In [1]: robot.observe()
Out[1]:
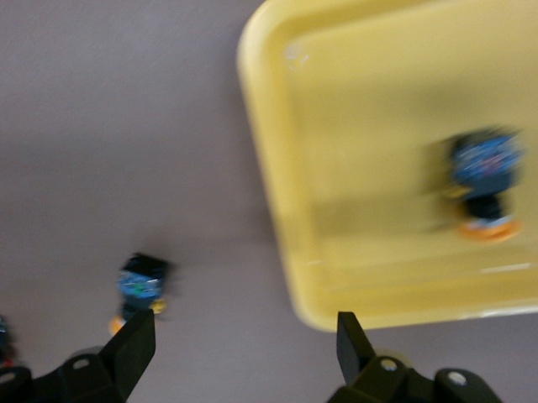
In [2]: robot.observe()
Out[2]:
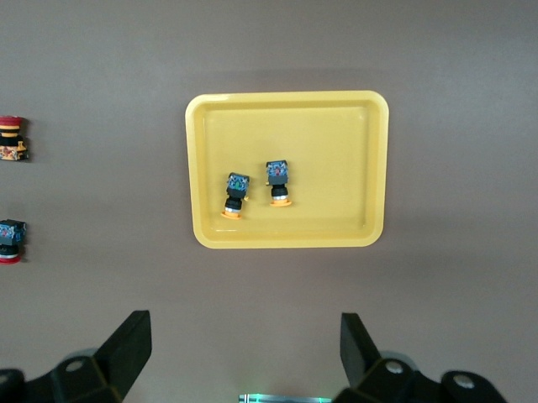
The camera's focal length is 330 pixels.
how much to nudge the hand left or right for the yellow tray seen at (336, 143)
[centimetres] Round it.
right 13
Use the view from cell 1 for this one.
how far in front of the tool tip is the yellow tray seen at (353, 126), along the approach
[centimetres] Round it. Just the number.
9
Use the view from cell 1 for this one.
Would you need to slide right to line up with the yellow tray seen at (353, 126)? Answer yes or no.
yes
